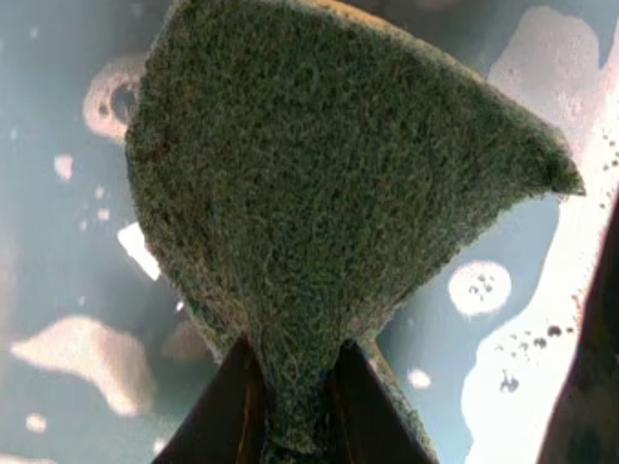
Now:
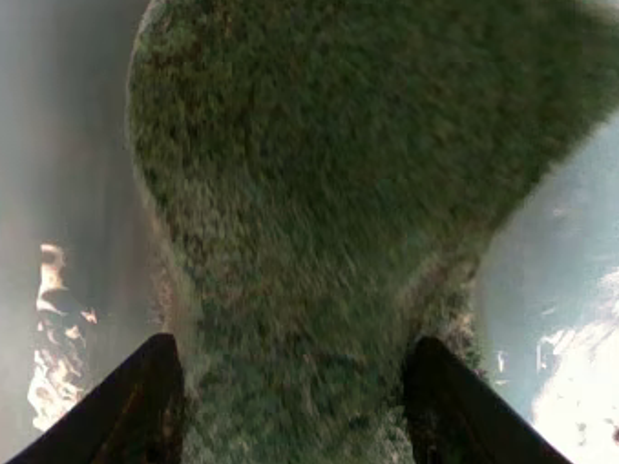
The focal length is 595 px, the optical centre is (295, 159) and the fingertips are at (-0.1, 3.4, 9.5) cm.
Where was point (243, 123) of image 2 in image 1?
[211, 211]
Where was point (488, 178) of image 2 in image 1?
[411, 260]
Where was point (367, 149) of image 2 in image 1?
[307, 242]
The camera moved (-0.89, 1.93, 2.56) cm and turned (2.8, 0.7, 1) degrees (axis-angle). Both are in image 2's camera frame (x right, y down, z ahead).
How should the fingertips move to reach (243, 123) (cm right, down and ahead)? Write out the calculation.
In image 1: (211, 211)
Lens distortion: small
Corrected for the turn = (211, 211) rotated by (-2.8, -0.7, -1) degrees = (204, 242)
Shift in y = 242 - 123 = 119 px
Pixels from centre = 242 - 159 = 83 px
Depth = (focal length * move down - pixels from centre * move ahead) / shift = (595 * 1.93 - 83 * 2.56) / 119 = (1148.35 - 212.48) / 119 = 935.87 / 119 = 7.9 cm
Right of the camera = (x - centre x) * depth / focal length = (243 - 295) * 7.9 / 595 = -0.7 cm
Down from the camera = (y - centre y) * depth / focal length = (123 - 159) * 7.9 / 595 = -0.5 cm
Offset = (right, down, depth) - fingertips = (-0.7, -0.5, 7.9) - (-0.1, 3.4, 9.5) = (-0.6, -3.9, -1.6) cm
Between the fingers? no
